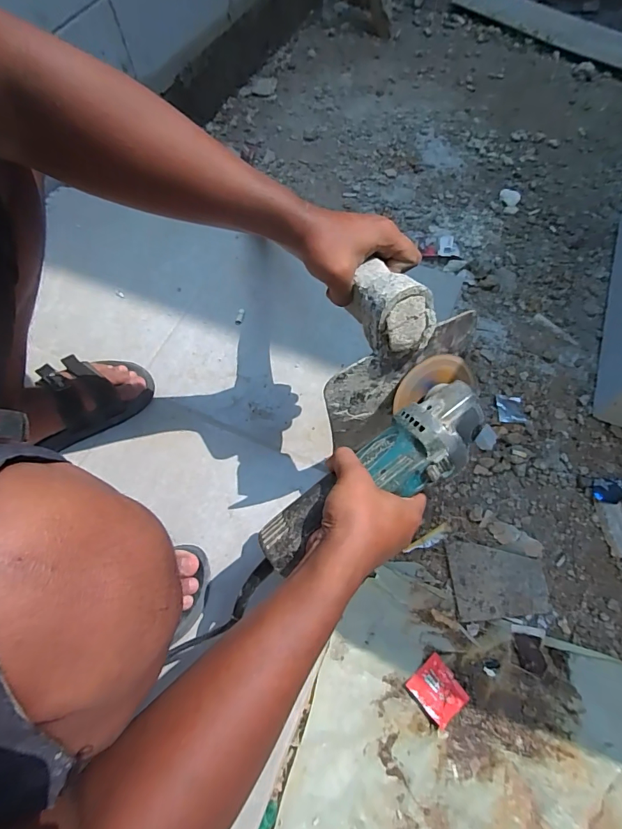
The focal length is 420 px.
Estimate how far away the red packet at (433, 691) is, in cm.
60.7
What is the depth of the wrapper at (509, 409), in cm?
78.8
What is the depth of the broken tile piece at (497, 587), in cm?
66.5
